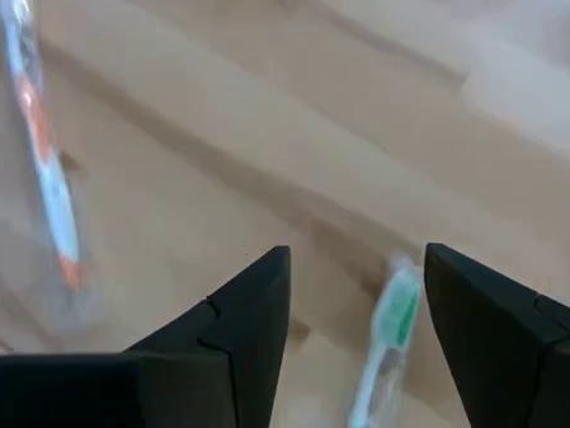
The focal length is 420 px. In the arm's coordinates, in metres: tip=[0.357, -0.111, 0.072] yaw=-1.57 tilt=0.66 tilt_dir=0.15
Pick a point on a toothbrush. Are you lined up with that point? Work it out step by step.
Toothbrush: pixel (397, 305)
Spot straight below the gripper: (370, 290)
Gap right in the picture ~ 0.011 m
Gap up in the picture ~ -0.006 m
Picture right, in the arm's axes = (cos(yaw), sin(yaw)) = (cos(-1.57), sin(-1.57)) = (0.001, -1.000)
Picture up, in the arm's axes = (-sin(yaw), cos(yaw)) = (1.000, 0.001)
Move = gap right * picture right + gap up * picture up = 0.011 * (0.001, -1.000) + (-0.006) * (1.000, 0.001) = (-0.006, -0.011) m
Target = tip + move = (0.357, -0.111) + (-0.006, -0.011) = (0.351, -0.122) m
Distance to move = sqrt((-0.006)**2 + (-0.011)**2) = 0.013 m
Lined up (within 0.02 m)? 0.013 < 0.02, so yes
